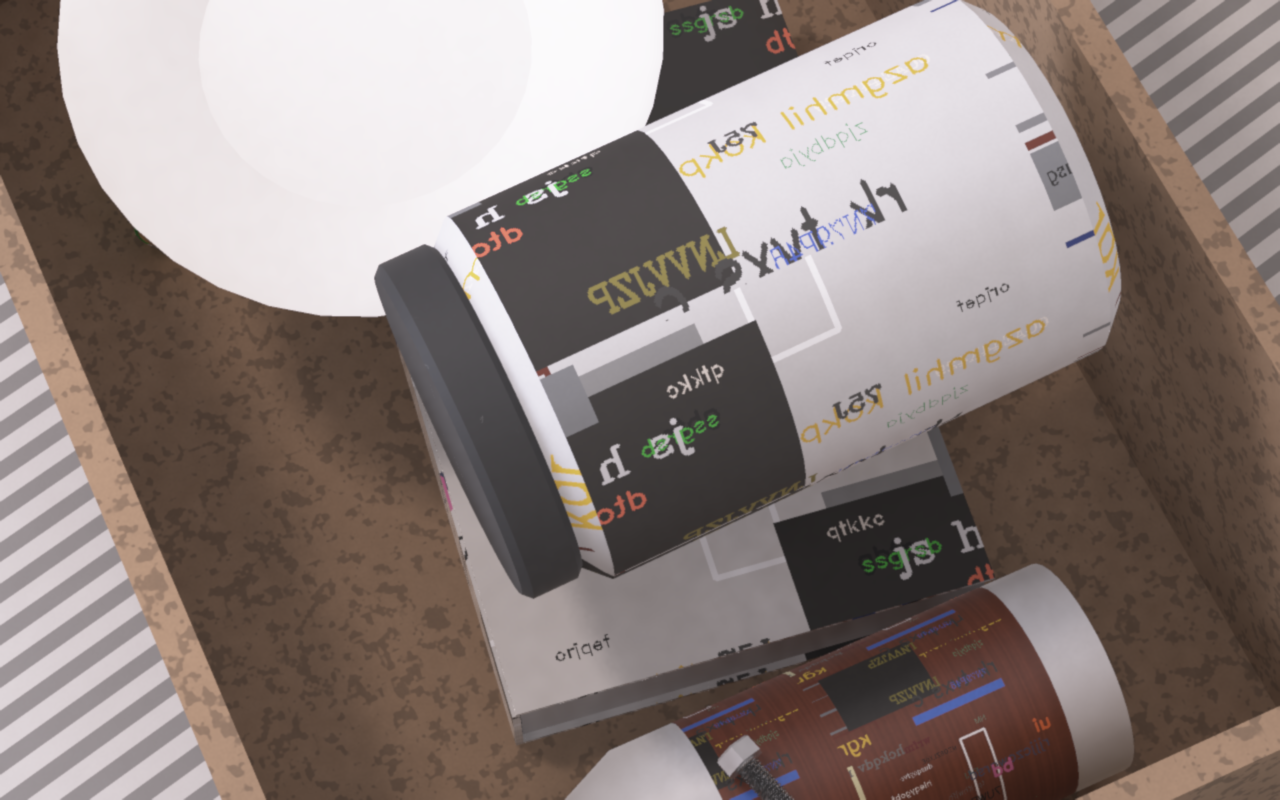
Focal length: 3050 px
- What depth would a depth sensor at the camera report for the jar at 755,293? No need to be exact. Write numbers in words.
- sixty-five centimetres
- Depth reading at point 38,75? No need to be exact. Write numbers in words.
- eighty-six centimetres
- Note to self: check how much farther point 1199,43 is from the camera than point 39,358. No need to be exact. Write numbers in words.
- seventeen centimetres
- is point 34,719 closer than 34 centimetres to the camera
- no
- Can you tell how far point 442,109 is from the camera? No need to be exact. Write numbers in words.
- seventy-six centimetres
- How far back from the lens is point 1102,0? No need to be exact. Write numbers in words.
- eighty-seven centimetres
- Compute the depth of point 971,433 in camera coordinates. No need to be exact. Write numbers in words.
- eighty-one centimetres
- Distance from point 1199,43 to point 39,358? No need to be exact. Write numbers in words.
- thirty-five centimetres
